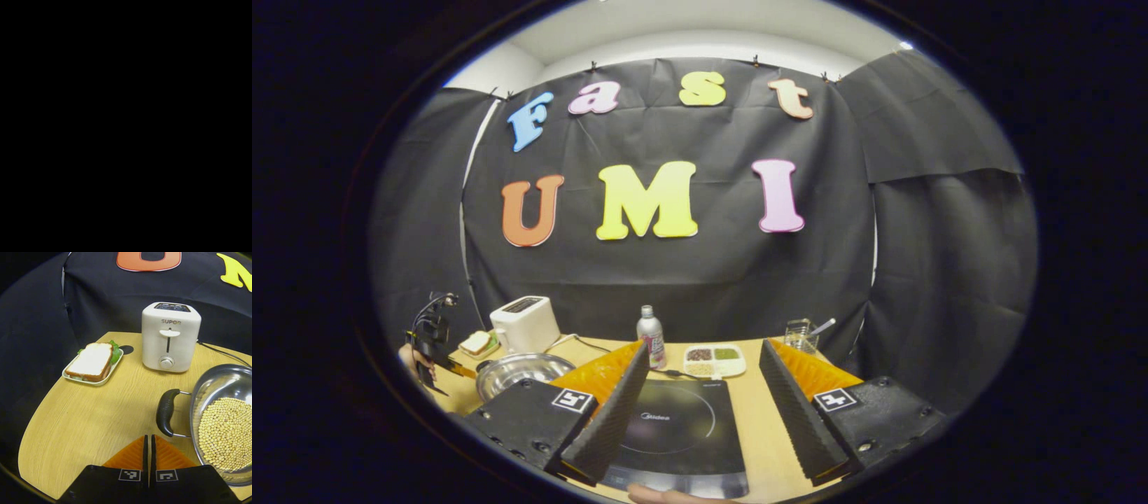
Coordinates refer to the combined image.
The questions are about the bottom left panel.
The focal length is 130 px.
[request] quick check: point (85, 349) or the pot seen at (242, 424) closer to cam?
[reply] the pot seen at (242, 424)
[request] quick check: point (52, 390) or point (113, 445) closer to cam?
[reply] point (113, 445)
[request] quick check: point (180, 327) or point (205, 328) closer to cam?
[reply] point (180, 327)
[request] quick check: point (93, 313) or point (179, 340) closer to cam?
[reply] point (179, 340)
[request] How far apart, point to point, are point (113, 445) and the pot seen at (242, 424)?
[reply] ~25.2 centimetres
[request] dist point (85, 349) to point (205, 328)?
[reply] ~49.1 centimetres
